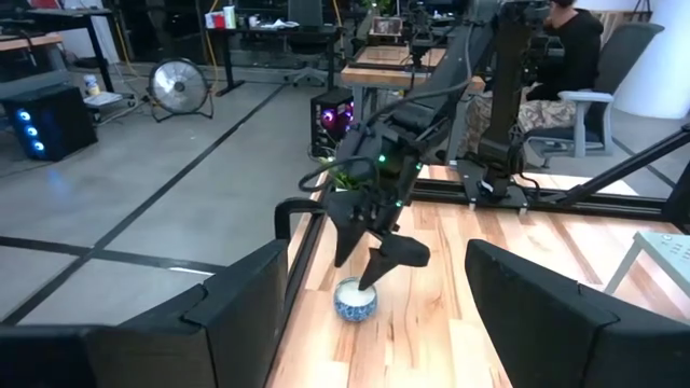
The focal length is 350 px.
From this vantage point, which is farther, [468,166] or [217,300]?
[468,166]

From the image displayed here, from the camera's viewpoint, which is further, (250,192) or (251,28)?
(251,28)

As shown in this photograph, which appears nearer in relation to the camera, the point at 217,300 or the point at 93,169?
the point at 217,300

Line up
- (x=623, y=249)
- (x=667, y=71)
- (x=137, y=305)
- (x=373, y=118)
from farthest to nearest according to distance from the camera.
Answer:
1. (x=667, y=71)
2. (x=137, y=305)
3. (x=623, y=249)
4. (x=373, y=118)

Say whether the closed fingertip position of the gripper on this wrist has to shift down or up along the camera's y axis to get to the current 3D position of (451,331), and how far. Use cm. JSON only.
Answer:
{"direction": "down", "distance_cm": 17.1}

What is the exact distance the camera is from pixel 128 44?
13.751ft

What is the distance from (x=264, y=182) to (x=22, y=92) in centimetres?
187.9

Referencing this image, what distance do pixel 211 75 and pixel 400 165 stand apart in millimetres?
4584

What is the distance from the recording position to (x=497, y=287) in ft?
0.289

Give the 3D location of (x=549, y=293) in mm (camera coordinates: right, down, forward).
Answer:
(41, 19, 70)

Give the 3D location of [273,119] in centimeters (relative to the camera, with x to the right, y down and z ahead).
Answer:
(-78.0, -82.5, 368.9)

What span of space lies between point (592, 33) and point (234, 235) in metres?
2.144

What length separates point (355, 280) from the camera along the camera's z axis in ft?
1.742

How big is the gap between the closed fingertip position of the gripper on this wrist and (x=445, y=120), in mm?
415

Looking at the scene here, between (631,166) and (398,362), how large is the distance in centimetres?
55.6

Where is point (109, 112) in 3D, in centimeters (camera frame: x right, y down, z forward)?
(-239.5, -85.2, 348.4)

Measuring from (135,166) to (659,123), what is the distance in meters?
5.101

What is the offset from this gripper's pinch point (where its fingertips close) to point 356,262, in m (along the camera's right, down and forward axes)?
(0.006, 0.095, 0.501)

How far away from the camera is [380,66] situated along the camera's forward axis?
1.975m

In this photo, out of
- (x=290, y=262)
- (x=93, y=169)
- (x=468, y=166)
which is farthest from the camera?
(x=93, y=169)

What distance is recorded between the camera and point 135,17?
416.6cm

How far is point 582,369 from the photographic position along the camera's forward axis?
6.1cm

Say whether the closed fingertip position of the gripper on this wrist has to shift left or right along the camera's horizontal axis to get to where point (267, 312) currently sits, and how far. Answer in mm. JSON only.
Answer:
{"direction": "left", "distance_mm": 30}

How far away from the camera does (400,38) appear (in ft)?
8.146

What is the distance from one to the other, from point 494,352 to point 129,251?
1.968 m

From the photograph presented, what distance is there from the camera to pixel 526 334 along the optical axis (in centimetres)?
7.7

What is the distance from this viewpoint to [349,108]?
264.5 centimetres
